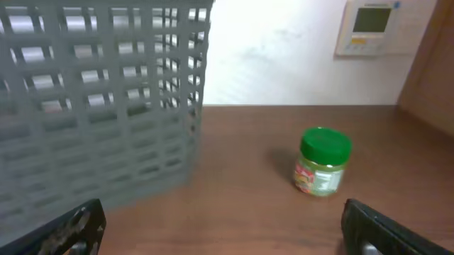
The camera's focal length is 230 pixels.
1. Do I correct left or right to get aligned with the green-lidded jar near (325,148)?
Right, that's it.
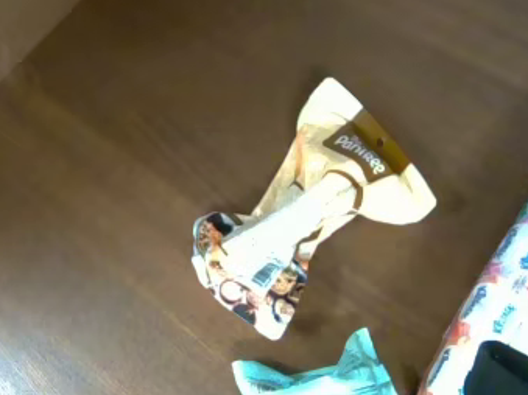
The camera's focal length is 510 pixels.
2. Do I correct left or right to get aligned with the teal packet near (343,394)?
Right, that's it.
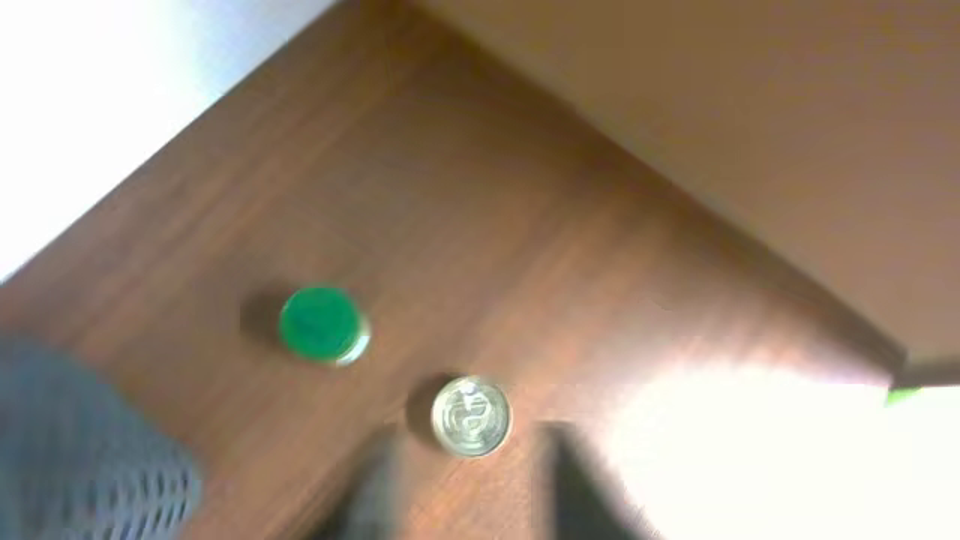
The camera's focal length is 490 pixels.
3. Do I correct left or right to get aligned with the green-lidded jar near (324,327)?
Left, that's it.
